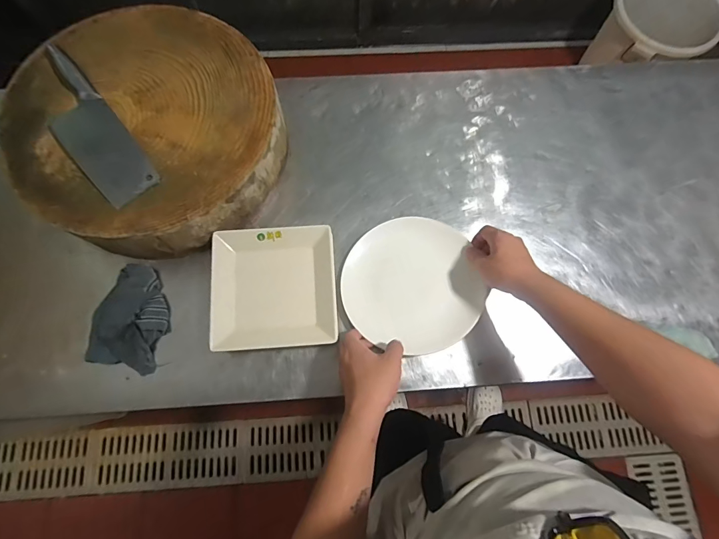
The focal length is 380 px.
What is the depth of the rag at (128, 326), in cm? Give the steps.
Endpoints: (139, 263), (113, 365)
Physical size ≈ 16.8 cm
Size in pixels = √((139 - 113)² + (365 - 263)²) = 105 px
Depth = focal length · physical size / size in pixels = 380 · 16.8 / 105 = 60.8 cm
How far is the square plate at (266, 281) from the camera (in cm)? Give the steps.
Endpoints: (210, 288), (335, 288)
Physical size ≈ 19.7 cm
Size in pixels = 335 - 210 = 125 px
Depth = focal length · physical size / size in pixels = 380 · 19.7 / 125 = 59.9 cm
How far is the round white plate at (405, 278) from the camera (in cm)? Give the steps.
Endpoints: (340, 288), (488, 288)
Physical size ≈ 23.8 cm
Size in pixels = 488 - 340 = 148 px
Depth = focal length · physical size / size in pixels = 380 · 23.8 / 148 = 61.1 cm
